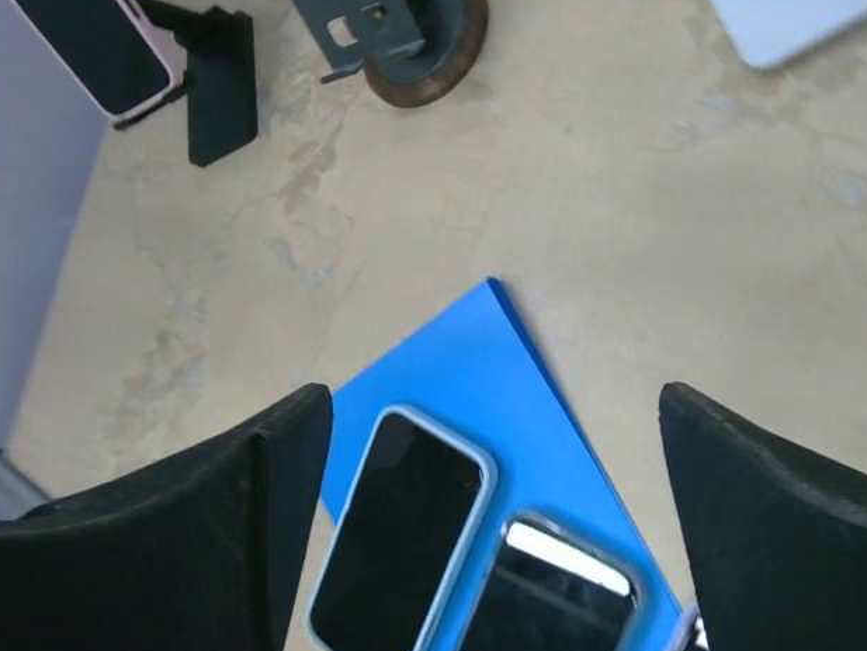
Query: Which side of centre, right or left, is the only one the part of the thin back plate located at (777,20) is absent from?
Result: Left
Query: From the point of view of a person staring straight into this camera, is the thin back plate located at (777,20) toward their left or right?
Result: Left
